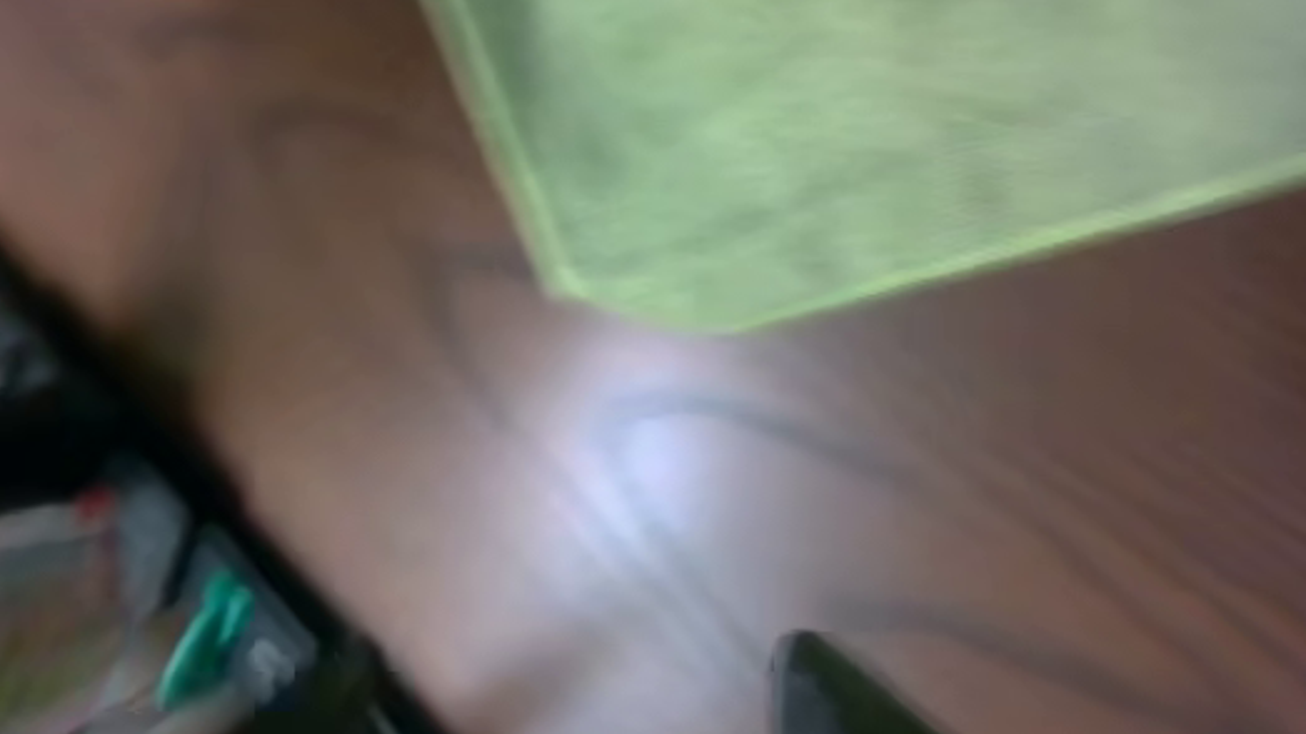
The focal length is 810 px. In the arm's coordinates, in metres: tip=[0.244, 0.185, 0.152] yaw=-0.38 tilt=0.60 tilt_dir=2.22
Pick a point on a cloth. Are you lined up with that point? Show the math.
Cloth: pixel (902, 103)
Where the gripper would land if it went straight down: (859, 456)
Offset right in the image ≈ 0.006 m
Offset up in the image ≈ 0.097 m
Image right, in the arm's axes = (cos(yaw), sin(yaw)) = (cos(-0.38), sin(-0.38)) = (0.929, -0.371)
Image up, in the arm's axes = (-sin(yaw), cos(yaw)) = (0.371, 0.929)
Move = offset right · image right + offset up · image up = 0.006 · (0.929, -0.371) + 0.097 · (0.371, 0.929) = (0.042, 0.088) m
New position = tip + move = (0.244, 0.185) + (0.042, 0.088) = (0.286, 0.273) m
Length of the move = √(0.042² + 0.088²) = 0.098 m
Lined up (within 0.02 m)? 0.098 ≥ 0.02, so no
